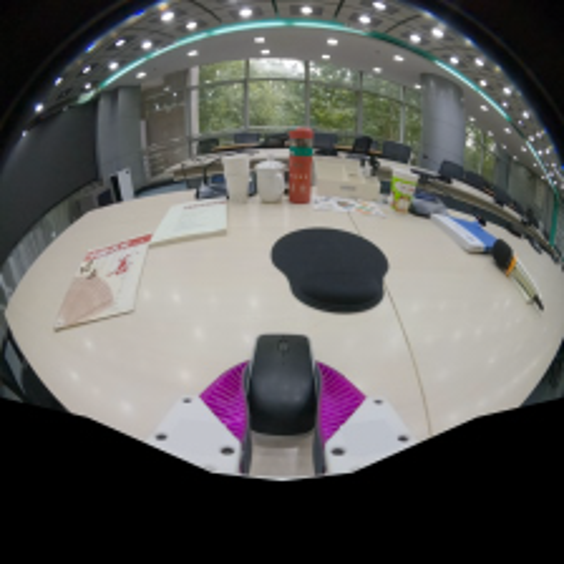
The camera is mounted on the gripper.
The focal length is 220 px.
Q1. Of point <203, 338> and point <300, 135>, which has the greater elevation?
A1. point <300, 135>

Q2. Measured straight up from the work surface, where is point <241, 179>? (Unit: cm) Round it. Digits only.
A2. 7

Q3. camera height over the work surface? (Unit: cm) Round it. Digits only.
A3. 21

